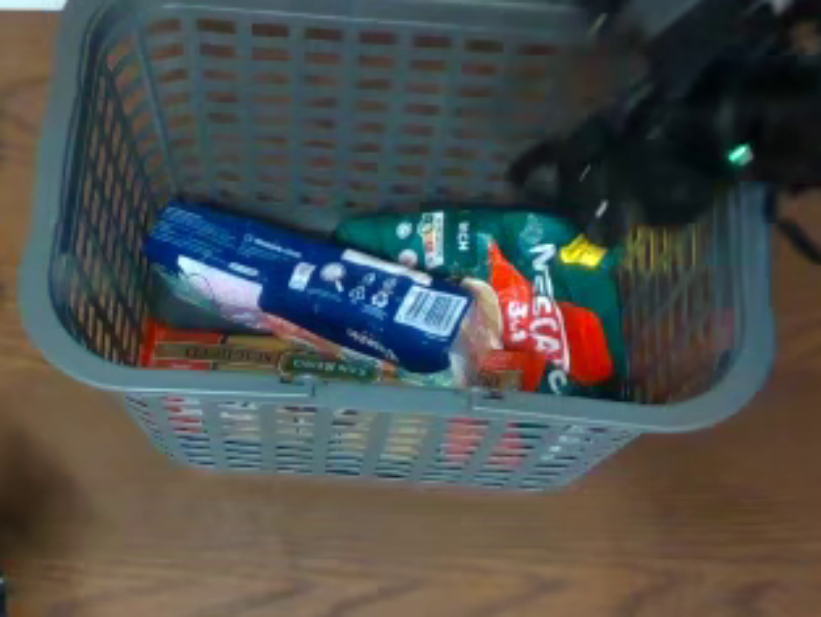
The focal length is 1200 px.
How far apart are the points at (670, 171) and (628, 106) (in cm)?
3.9
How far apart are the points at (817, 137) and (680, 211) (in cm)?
13.4
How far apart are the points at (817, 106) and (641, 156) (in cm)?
12.5
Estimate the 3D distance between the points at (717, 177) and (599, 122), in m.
0.06
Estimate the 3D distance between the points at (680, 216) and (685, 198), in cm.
0.9
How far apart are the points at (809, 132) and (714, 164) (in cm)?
9.1
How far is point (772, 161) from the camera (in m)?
0.49
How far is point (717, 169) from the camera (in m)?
0.53
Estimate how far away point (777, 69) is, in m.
0.50
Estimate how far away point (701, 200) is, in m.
0.56
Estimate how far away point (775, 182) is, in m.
0.51
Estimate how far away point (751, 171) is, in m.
0.51
